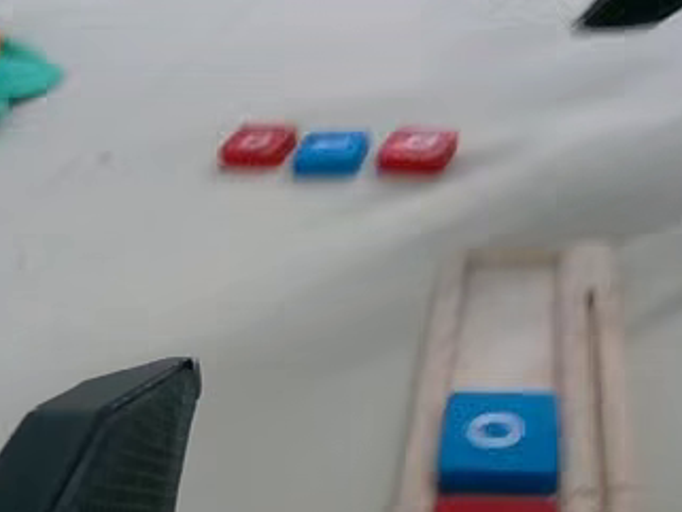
Let's figure out how wide the blue block at [498, 440] is.

Roughly 2.9 centimeters

If you measured from the camera, would the blue block at [498, 440] or the wooden tray be closer?

The blue block

